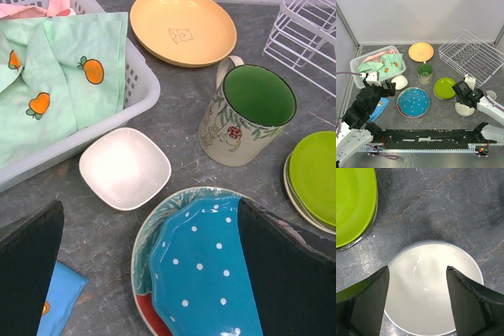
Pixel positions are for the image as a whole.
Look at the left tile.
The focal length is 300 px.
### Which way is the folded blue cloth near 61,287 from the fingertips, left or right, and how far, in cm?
9.9 to the left

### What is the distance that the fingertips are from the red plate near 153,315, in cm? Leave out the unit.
22.6

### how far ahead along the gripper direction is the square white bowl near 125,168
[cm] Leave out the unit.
17.9

